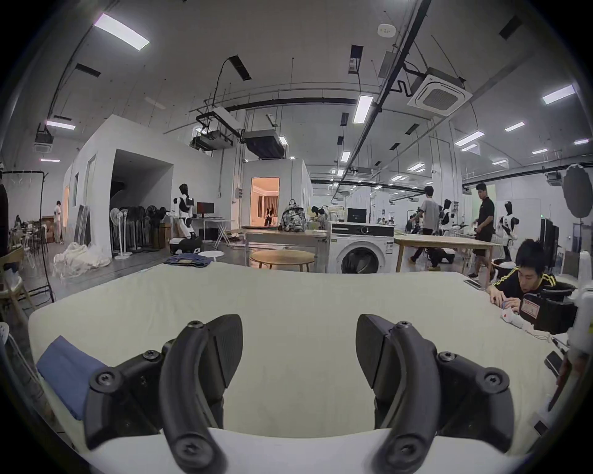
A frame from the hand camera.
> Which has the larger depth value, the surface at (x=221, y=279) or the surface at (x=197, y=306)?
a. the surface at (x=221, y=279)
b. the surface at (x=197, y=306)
a
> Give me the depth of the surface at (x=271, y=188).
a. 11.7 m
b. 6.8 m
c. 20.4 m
b
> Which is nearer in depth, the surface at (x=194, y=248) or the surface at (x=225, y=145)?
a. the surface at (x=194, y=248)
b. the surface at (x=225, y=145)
a
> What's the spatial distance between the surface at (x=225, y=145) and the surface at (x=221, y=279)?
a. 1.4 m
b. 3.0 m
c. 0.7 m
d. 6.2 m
d
